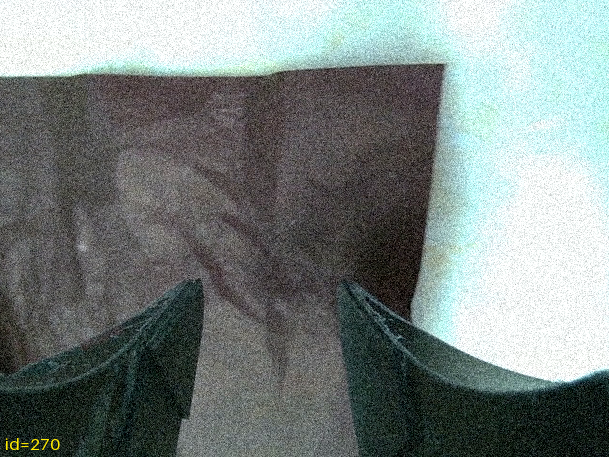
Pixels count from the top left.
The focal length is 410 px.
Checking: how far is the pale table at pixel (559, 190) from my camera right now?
About 0.143 m
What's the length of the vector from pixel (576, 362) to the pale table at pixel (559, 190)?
About 0.061 m
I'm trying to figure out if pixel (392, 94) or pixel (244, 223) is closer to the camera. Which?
Pixel (392, 94)
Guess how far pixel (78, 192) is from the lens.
About 0.213 m
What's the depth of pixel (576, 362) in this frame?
About 0.149 m
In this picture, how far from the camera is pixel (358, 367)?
About 0.112 m
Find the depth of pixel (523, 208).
About 0.147 m
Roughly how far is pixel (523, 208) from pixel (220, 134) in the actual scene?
About 0.123 m
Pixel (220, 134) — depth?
About 0.180 m
